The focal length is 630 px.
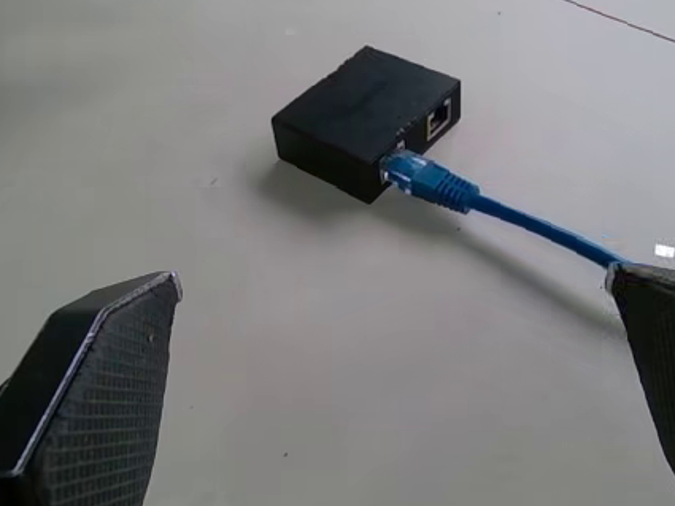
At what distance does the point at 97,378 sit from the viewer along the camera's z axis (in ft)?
0.227

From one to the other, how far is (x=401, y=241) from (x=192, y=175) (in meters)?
0.092

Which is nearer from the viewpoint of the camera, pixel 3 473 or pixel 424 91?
pixel 3 473

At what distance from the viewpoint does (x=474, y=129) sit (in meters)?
0.245

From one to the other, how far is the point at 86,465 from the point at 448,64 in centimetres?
24.9

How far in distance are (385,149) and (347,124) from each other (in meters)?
0.020

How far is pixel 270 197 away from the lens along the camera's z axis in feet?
0.777

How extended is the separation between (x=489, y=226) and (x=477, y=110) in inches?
2.58

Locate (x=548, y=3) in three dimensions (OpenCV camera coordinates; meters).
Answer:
(0.102, -0.120, 0.301)

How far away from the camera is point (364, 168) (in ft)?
0.701

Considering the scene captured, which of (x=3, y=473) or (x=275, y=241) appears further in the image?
(x=275, y=241)

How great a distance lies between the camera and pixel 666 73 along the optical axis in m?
0.255

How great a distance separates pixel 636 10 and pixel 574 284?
0.561 ft

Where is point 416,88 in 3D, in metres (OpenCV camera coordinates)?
(0.030, -0.061, 0.234)

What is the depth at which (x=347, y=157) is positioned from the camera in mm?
217

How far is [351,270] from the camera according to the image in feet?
0.683

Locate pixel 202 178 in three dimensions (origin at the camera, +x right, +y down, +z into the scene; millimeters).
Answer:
(-53, -29, 248)

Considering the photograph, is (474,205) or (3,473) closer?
(3,473)

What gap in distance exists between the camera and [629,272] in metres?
0.092

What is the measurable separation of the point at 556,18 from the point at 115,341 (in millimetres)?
280

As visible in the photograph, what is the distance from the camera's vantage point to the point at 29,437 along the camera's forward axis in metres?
0.058
